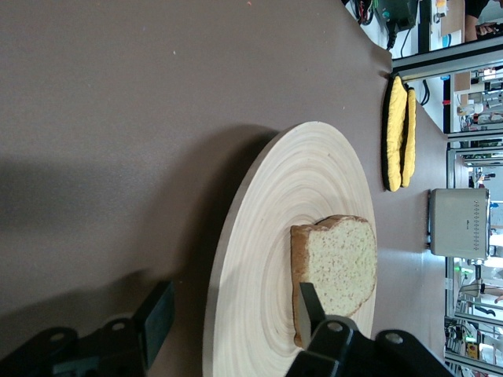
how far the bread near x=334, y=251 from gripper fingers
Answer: about 18 cm
